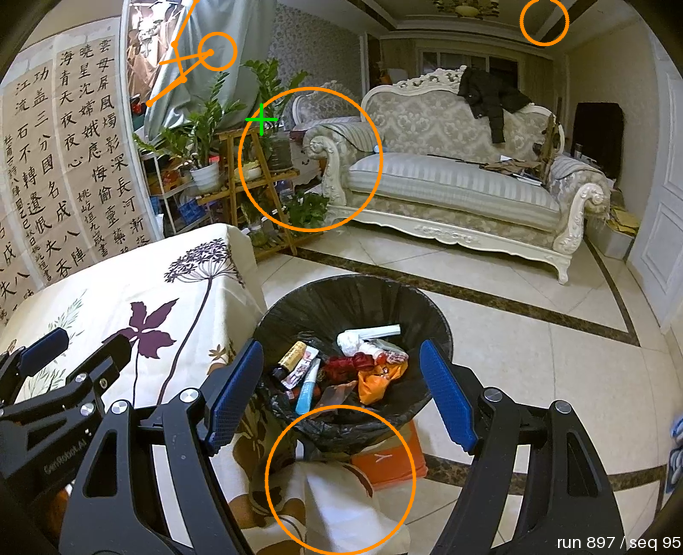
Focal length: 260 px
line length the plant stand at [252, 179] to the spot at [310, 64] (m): 2.68
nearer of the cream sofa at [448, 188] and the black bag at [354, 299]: black bag
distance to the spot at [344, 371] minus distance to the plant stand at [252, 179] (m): -0.87
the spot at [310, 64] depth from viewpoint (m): 2.60
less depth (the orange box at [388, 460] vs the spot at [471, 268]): orange box at [388, 460]
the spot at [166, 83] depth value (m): 0.85
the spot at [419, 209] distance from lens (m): 1.42
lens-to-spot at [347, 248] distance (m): 1.57
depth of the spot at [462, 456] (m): 0.58
